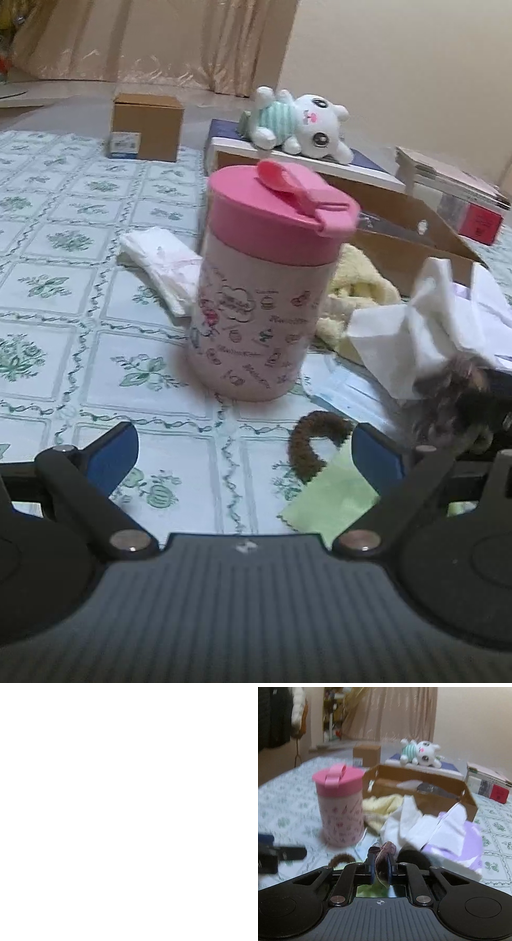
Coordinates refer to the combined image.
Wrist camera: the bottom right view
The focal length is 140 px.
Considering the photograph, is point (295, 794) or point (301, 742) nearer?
point (295, 794)

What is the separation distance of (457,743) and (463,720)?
0.871 feet

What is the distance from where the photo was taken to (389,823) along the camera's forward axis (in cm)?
22.4

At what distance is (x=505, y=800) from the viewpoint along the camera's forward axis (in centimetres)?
50.9

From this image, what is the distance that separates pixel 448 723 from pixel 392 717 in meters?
1.016

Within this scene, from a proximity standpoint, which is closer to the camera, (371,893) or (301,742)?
(371,893)

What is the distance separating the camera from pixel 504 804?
504mm

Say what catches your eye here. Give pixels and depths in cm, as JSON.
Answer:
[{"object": "purple scrunchie", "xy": [383, 862], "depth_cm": 11.2}]

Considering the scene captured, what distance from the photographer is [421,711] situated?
1.639 meters

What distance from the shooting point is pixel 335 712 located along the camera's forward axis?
151.6 cm

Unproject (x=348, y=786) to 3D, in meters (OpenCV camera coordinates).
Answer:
(-0.055, -0.043, 0.215)

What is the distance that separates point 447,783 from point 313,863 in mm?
494

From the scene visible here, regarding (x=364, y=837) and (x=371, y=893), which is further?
(x=364, y=837)

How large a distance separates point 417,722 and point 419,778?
5.681ft

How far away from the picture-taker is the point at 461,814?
0.798ft

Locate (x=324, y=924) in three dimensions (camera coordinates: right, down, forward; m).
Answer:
(-0.021, 0.039, 0.038)

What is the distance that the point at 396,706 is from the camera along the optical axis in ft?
5.648

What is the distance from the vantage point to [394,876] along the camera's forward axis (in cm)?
8.5
